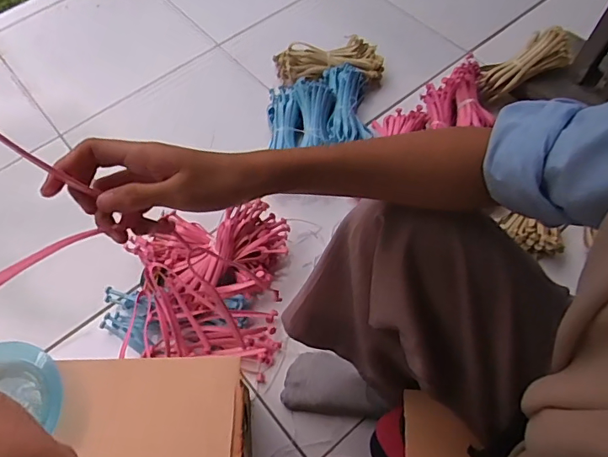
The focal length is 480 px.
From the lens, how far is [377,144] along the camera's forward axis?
14.75 inches

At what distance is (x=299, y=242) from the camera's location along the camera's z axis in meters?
0.82

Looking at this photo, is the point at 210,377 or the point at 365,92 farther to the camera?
the point at 365,92

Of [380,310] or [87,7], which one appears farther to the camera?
[87,7]

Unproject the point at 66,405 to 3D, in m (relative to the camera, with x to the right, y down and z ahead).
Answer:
(-0.240, 0.179, 0.483)

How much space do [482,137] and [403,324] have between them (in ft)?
0.55

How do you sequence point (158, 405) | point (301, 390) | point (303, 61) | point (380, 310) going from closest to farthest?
1. point (380, 310)
2. point (158, 405)
3. point (301, 390)
4. point (303, 61)

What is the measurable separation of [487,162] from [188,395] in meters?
0.35

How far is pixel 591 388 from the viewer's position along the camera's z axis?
317mm

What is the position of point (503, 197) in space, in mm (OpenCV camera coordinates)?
(151, -23, 364)

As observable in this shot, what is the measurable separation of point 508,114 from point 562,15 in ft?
2.94

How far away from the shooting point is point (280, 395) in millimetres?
705

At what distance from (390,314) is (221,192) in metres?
0.19

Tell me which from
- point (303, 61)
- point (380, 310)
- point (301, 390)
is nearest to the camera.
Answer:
point (380, 310)

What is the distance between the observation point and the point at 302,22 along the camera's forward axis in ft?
3.59

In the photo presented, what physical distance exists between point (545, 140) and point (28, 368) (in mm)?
515

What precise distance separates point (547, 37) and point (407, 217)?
0.70 m

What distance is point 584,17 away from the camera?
41.28 inches

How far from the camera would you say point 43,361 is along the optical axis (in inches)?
19.33

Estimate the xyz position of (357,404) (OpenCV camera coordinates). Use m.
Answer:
(0.074, 0.244, 0.666)

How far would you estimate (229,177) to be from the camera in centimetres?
32.8

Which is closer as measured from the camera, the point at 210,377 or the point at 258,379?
the point at 210,377

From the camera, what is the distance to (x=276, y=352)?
72.6 cm
